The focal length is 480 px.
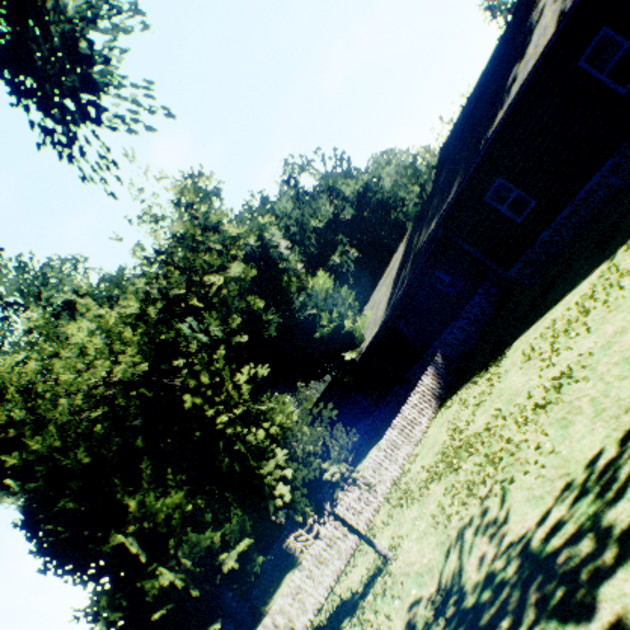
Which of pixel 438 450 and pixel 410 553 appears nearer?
pixel 410 553

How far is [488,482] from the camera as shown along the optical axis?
8736 mm

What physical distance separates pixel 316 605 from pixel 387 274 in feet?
79.8

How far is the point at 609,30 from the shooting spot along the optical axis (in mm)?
13281

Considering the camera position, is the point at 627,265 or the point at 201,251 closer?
the point at 627,265

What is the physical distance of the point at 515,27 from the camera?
17.4 meters

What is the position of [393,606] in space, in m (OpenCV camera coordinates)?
(1.58, 5.85, 8.98)

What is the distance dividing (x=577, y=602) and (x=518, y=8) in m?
19.9

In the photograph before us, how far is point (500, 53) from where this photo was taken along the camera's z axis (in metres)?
18.3

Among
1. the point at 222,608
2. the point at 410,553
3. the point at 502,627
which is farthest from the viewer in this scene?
the point at 222,608

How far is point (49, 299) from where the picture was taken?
49064 mm

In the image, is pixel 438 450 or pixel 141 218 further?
pixel 141 218

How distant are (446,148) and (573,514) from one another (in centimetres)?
1923

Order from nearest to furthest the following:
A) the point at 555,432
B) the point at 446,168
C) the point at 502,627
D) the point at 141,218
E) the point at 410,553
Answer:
1. the point at 502,627
2. the point at 555,432
3. the point at 410,553
4. the point at 446,168
5. the point at 141,218

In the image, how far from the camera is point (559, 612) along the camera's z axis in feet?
15.0

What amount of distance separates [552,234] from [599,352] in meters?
10.5

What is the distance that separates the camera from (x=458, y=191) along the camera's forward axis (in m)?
17.2

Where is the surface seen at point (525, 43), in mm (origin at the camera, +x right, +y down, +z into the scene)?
(6454, -8172, 15383)

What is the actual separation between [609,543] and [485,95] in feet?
56.4

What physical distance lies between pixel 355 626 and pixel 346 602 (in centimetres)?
217

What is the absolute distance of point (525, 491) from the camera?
7.34 m

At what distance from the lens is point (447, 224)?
19.6m

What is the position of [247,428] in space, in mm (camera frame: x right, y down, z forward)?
(-1569, 2702, 11252)
